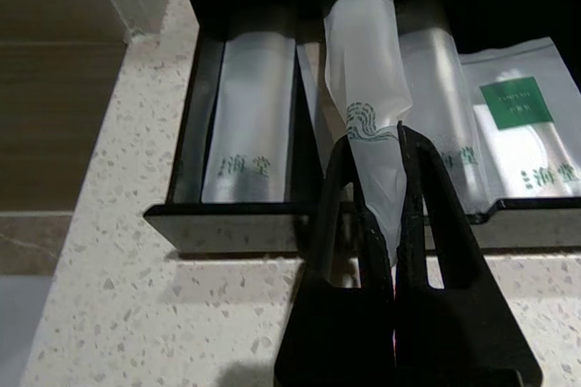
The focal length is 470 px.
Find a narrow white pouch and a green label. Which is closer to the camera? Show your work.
Narrow white pouch: at (367, 82), depth ≈ 15.4 cm
Green label: at (529, 119), depth ≈ 22.3 cm
Depths: 15.4 < 22.3
Answer: narrow white pouch
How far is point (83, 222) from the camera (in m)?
0.224
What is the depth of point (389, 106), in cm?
14.7
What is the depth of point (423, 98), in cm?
22.6
